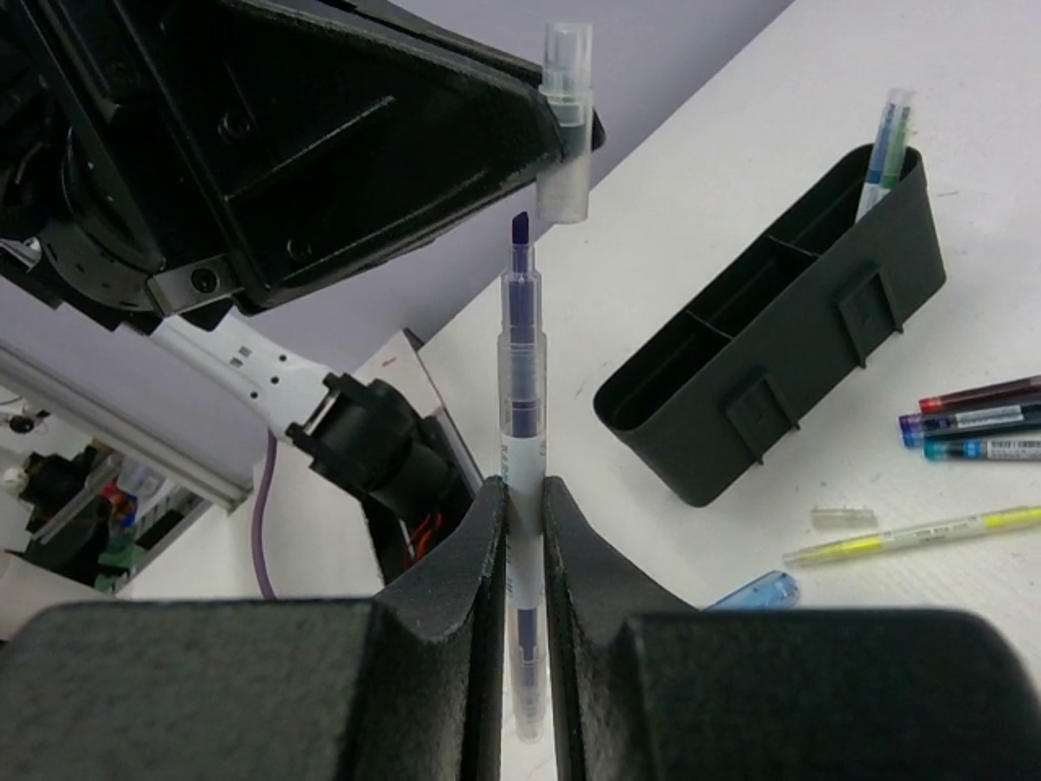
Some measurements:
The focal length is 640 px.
Edge to edge, the narrow black plastic organiser spans 10.5 cm.
Between the blue pen seen at (887, 143) and the slim purple pen seen at (521, 365), the lens is nearest to the slim purple pen.
In camera coordinates, the narrow black plastic organiser has a depth of 37.3 cm.
